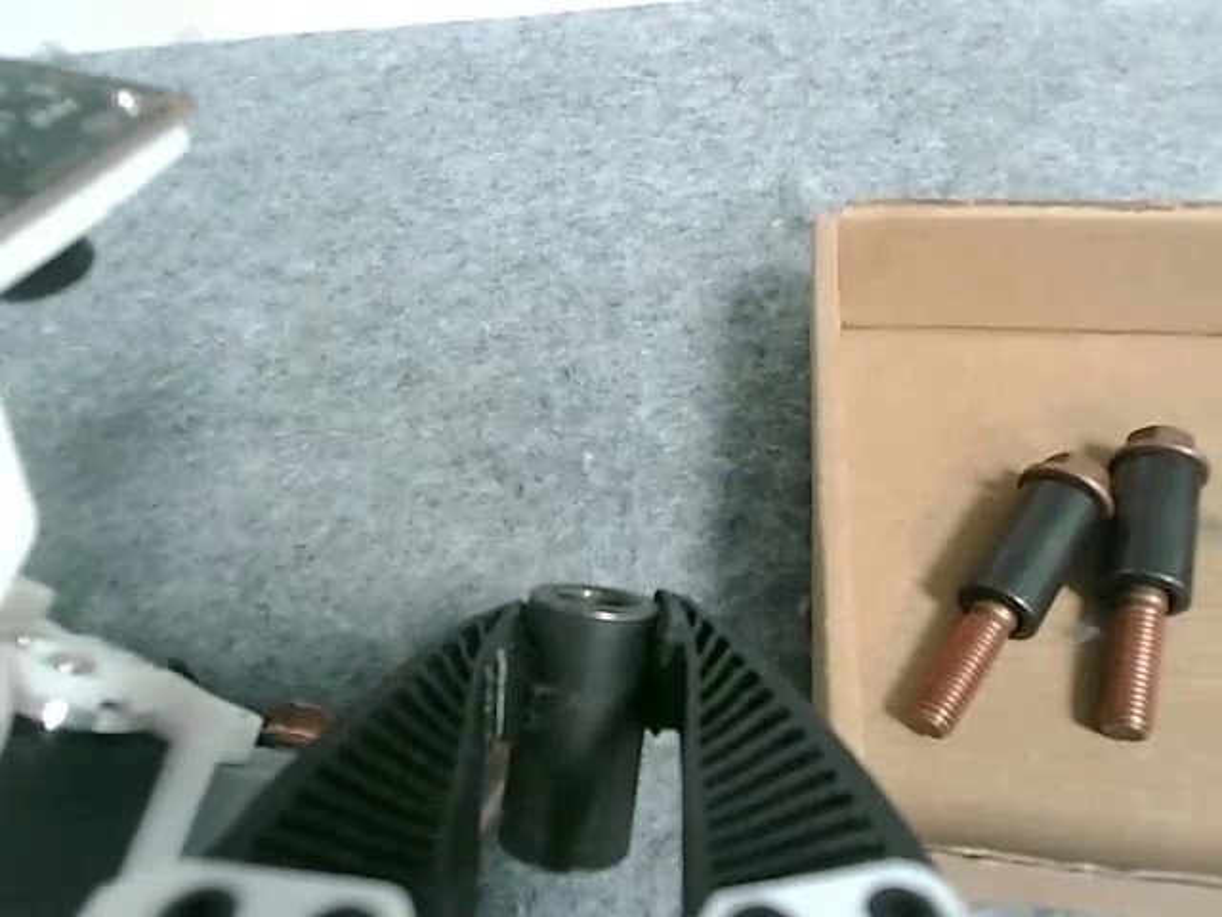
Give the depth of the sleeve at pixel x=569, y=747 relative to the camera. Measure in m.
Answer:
Somewhere near 0.118 meters.
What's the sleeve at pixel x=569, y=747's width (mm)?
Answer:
Close to 17 millimeters.
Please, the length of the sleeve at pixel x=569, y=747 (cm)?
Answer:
I make the sleeve at pixel x=569, y=747 about 3.9 centimeters.
